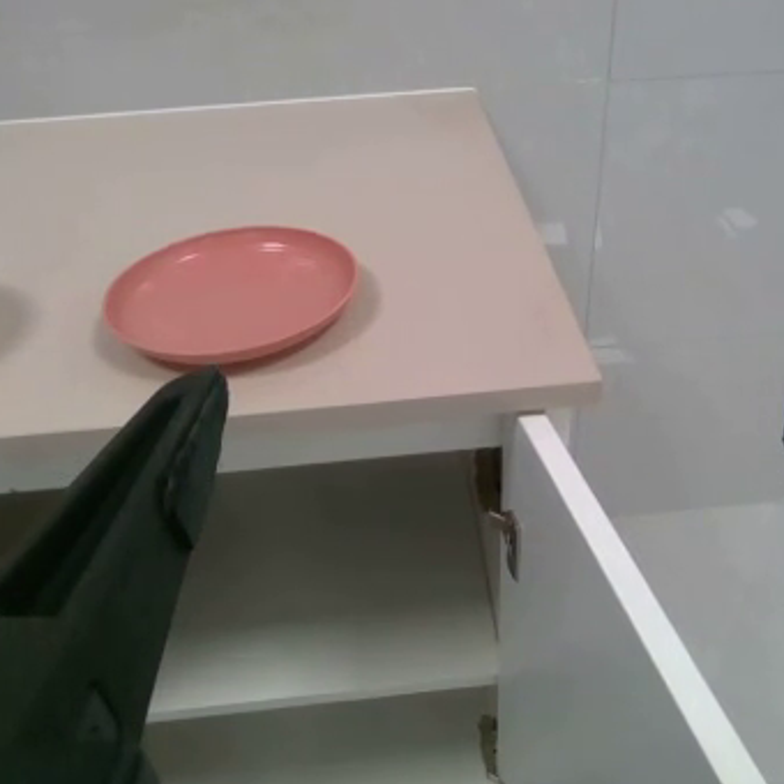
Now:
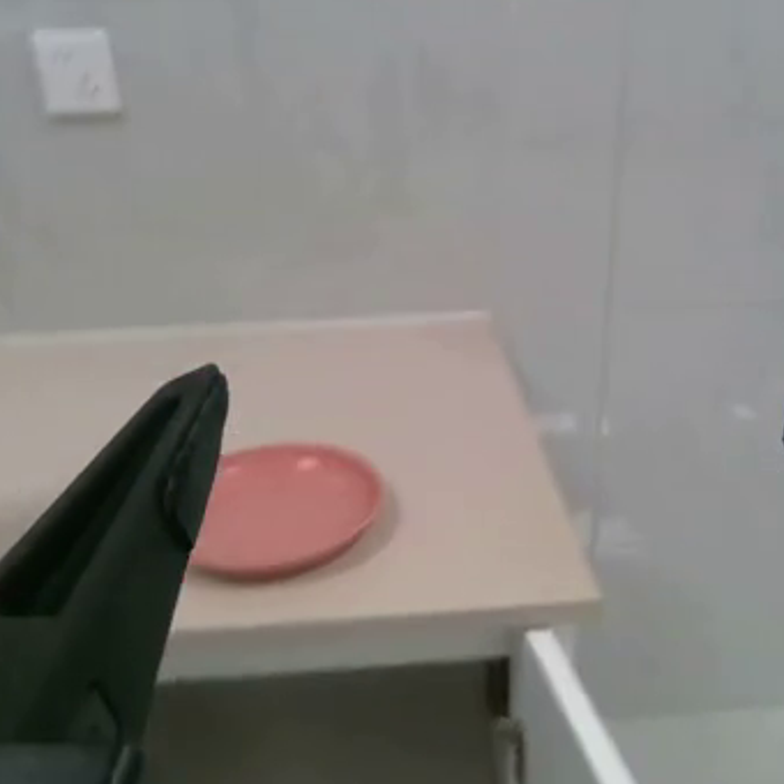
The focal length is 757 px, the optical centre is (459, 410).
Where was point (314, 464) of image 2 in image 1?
[280, 247]
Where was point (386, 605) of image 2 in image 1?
[364, 391]
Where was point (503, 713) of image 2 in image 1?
[495, 506]
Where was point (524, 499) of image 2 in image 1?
[516, 281]
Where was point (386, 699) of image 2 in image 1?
[374, 503]
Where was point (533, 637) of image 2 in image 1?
[527, 422]
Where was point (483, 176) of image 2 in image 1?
out of view
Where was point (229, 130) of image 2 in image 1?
out of view
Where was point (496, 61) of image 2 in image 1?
out of view
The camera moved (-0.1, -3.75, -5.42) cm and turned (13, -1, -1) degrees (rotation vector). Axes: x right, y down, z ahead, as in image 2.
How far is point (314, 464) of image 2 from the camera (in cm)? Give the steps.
In image 1: (280, 247)
Lens distortion: small
Without the rotation = (280, 247) rotated by (-13, 1, 1) degrees = (299, 419)
Parallax in y = 419 - 464 = -45 px
Pixels from centre = 419 - 410 = 9 px
Depth = (focal length × move down - pixels from centre × move ahead) / parallax = (757 × (-3.75) - 9 × (-5.42)) / (-45) = (-2838.75 - (-48.78)) / (-45) = -2789.97 / (-45) = 62.0 cm
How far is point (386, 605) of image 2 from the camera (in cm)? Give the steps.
In image 1: (364, 391)
Lens distortion: small
Without the rotation = (364, 391) rotated by (-13, 1, 1) degrees = (375, 563)
Parallax in y = 563 - 605 = -42 px
Pixels from centre = 563 - 410 = 153 px
Depth = (focal length × move down - pixels from centre × move ahead) / parallax = (757 × (-3.75) - 153 × (-5.42)) / (-42) = (-2838.75 - (-829.26)) / (-42) = -2009.49 / (-42) = 47.8 cm
